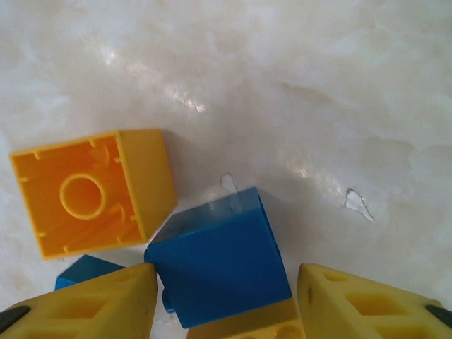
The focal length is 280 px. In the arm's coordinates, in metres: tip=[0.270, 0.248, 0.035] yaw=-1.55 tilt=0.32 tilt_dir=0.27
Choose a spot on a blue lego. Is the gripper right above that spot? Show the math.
Blue lego: pixel (219, 261)
Spot straight below the gripper: (228, 277)
Offset right in the picture ≈ -0.002 m
Offset up in the picture ≈ 0.008 m
Picture right, in the arm's axes = (cos(yaw), sin(yaw)) = (cos(-1.55), sin(-1.55)) = (0.021, -1.000)
Picture up, in the arm's axes = (-sin(yaw), cos(yaw)) = (1.000, 0.021)
Move = offset right × picture right + offset up × picture up = -0.002 × (0.021, -1.000) + 0.008 × (1.000, 0.021) = (0.008, 0.002) m
Target = tip + move = (0.270, 0.248) + (0.008, 0.002) = (0.278, 0.250) m
Distance to move = √(0.008² + 0.002²) = 0.008 m
Lined up (within 0.02 m)? 0.008 < 0.02, so yes
